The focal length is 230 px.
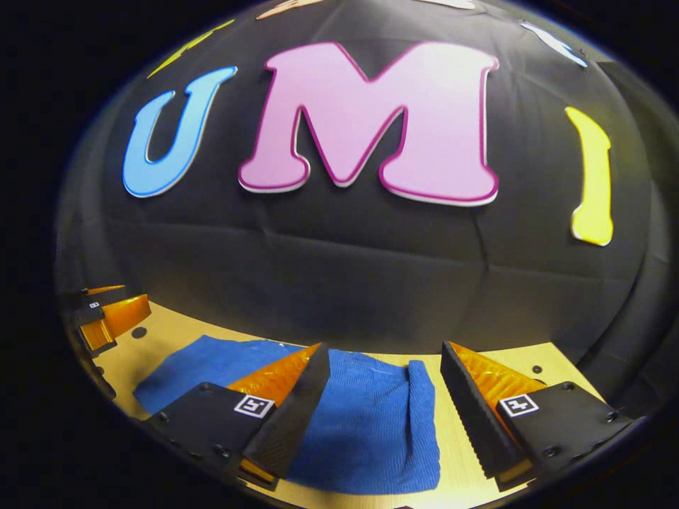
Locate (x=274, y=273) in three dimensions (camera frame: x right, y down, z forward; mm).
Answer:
(-101, 33, 336)

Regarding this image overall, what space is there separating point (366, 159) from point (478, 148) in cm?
13.9

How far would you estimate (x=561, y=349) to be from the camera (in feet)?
1.052

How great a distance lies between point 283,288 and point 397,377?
0.252m

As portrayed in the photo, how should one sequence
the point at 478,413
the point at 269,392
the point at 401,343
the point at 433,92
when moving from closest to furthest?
1. the point at 478,413
2. the point at 269,392
3. the point at 433,92
4. the point at 401,343

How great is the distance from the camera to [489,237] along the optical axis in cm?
25.0

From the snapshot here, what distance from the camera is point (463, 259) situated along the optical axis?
0.271m

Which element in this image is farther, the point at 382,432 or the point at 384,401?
the point at 384,401

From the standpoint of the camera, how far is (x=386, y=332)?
0.353m

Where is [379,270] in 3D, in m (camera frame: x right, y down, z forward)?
(0.054, 0.024, 0.301)

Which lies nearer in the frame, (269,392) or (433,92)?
(269,392)

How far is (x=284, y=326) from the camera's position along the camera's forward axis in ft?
1.266

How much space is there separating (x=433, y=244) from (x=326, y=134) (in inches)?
8.23

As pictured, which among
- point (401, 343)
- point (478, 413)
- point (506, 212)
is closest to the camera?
point (478, 413)

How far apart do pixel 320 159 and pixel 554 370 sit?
0.596 meters

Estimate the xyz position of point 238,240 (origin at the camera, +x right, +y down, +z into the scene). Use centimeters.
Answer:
(-15.7, -2.5, 32.4)

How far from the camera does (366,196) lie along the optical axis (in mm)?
264

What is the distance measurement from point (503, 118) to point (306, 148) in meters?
0.260

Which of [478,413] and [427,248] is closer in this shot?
[478,413]

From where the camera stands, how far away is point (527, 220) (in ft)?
0.748

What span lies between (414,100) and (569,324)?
58.8cm

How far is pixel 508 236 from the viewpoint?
24.3 cm

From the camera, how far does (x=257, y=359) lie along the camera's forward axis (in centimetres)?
35.1
